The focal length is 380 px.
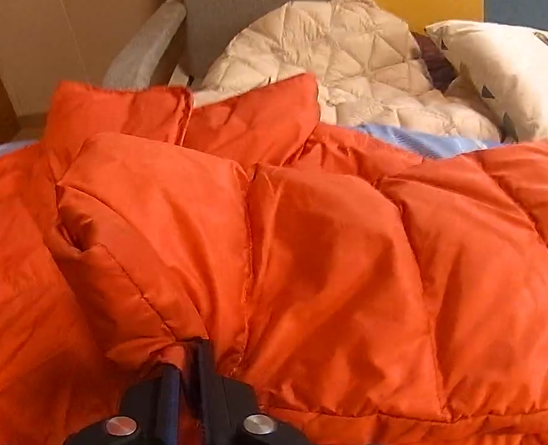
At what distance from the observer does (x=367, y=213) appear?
0.463 ft

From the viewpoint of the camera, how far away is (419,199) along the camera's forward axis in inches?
6.00

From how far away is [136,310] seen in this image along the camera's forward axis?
97 mm

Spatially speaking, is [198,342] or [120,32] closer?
[198,342]

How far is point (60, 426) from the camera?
12.5 centimetres

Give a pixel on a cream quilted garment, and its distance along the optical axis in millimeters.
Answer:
(342, 53), 657 millimeters

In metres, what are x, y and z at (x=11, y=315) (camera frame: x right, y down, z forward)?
(-0.141, 0.049, 0.163)

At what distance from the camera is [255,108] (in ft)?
0.877

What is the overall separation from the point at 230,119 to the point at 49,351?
19.2cm

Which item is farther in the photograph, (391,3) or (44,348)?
(391,3)

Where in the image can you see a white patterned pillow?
[537,83]

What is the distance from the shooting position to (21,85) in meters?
1.193

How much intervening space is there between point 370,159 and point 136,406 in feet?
0.718

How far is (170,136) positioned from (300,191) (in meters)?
0.130

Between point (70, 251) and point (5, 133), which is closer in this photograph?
point (70, 251)

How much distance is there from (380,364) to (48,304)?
0.550 ft

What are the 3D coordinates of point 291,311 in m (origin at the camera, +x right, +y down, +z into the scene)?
(0.007, 0.030, 0.127)

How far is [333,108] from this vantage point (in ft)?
1.884

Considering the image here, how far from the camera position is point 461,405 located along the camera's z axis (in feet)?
0.369
